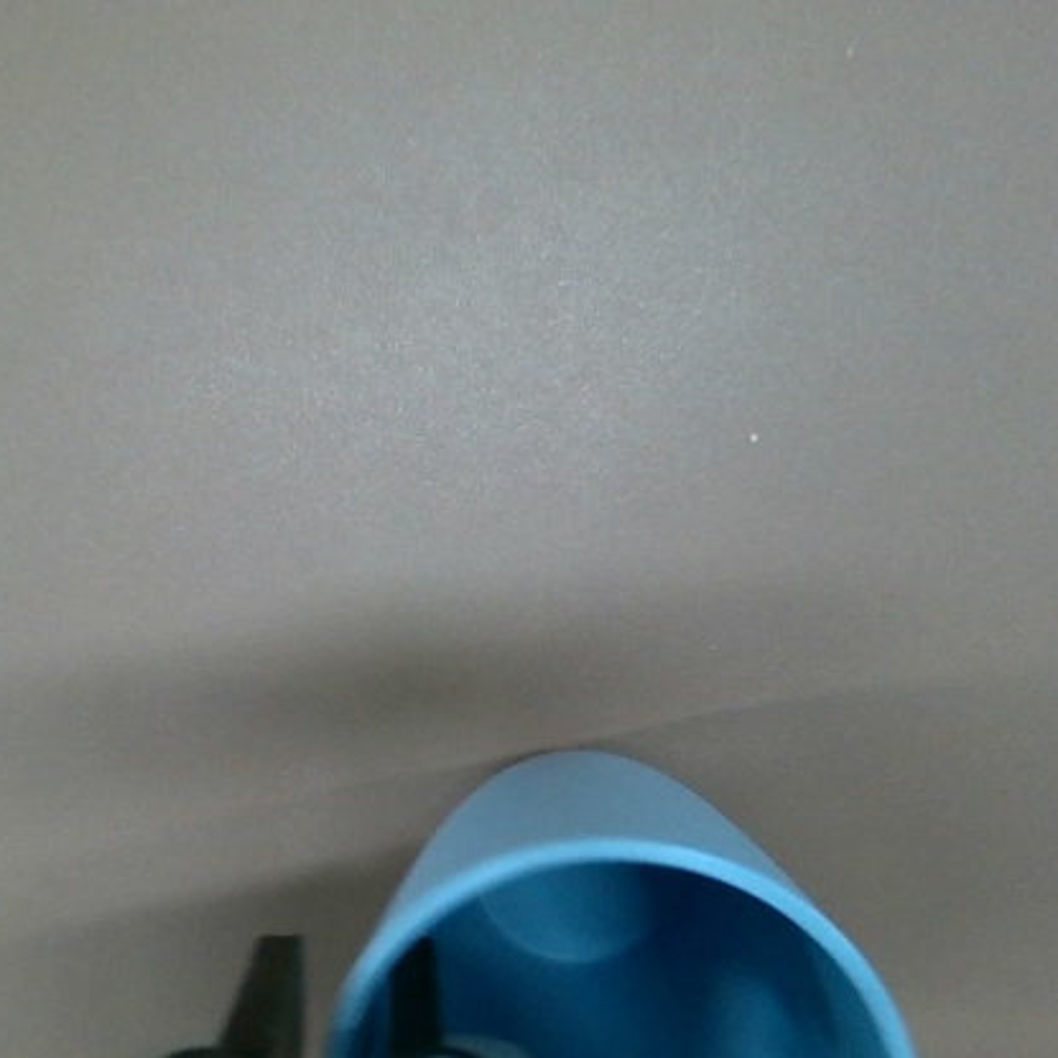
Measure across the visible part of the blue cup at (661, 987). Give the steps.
Actual span ≈ 7.1 cm
Opposite edges: (345, 987), (883, 987)
Span in pixels = 883 − 345 = 538 px
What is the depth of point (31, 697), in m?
0.220
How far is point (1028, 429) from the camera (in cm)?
20.1
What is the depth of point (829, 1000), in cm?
15.3
